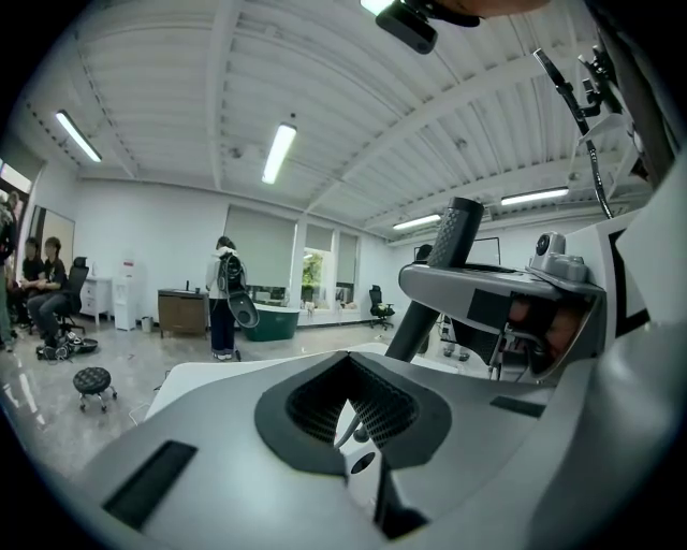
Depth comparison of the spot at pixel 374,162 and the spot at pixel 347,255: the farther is the spot at pixel 347,255.
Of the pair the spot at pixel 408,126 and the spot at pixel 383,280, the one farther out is the spot at pixel 383,280.
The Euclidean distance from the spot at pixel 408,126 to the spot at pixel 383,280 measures 4.46 m.
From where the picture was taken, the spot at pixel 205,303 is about 2.19 m away.
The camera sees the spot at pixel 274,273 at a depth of 3.46 m.
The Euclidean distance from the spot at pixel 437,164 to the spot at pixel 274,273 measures 3.71 m.
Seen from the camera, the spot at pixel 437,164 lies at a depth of 1.99 m.
